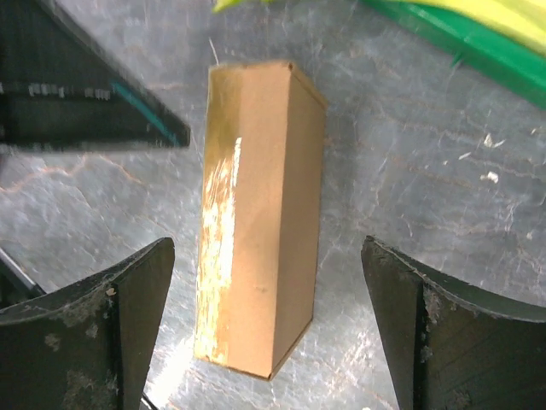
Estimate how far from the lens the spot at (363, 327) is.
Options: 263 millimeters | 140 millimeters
263 millimeters
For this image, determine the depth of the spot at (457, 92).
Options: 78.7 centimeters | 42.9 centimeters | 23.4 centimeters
23.4 centimeters
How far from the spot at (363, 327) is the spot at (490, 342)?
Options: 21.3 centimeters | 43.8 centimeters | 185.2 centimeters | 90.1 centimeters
21.3 centimeters
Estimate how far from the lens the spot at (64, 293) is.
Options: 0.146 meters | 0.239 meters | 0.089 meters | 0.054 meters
0.089 meters
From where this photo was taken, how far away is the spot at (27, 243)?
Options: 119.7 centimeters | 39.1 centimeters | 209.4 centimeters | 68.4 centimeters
39.1 centimeters
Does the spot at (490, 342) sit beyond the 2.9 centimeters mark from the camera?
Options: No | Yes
Yes
